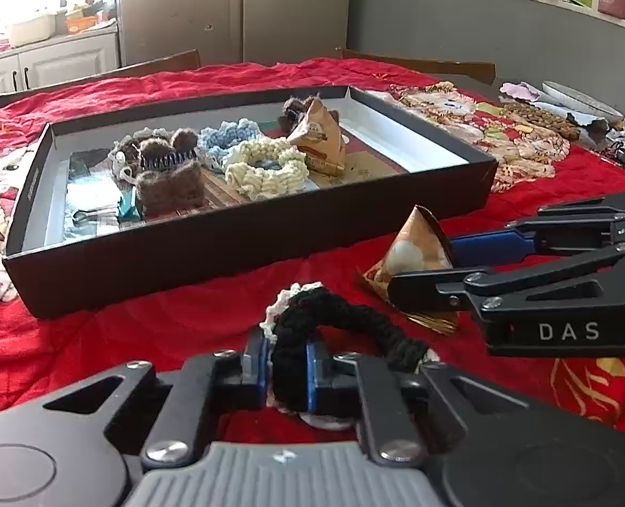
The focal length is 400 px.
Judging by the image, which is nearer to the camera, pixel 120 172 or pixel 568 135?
pixel 120 172

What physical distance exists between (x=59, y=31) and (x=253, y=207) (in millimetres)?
1925

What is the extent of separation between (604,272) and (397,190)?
0.140 metres

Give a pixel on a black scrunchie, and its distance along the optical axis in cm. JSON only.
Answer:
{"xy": [343, 322], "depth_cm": 15.5}

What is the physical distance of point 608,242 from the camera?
0.153m

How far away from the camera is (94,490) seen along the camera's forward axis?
4.6cm

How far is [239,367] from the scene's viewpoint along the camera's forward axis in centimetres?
10.6

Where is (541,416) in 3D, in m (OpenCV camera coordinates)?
(0.047, 0.033, 0.066)

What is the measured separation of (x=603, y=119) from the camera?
62.4cm

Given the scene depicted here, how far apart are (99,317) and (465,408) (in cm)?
17.2

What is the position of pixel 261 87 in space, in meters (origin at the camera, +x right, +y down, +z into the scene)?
(-0.071, -0.238, 0.533)

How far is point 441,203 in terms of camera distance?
25.9 cm

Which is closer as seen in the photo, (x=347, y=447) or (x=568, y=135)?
(x=347, y=447)

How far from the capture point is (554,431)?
6.1 centimetres

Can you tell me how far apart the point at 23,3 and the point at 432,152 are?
7.251ft

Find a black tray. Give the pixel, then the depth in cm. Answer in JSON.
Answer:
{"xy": [236, 248], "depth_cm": 20.1}

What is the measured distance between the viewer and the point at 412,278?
173 millimetres

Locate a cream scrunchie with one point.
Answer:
(266, 167)

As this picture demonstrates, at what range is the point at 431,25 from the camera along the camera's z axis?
3.922 ft

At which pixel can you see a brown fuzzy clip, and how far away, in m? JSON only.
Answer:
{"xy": [166, 173], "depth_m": 0.235}

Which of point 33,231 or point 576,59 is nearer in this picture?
point 33,231
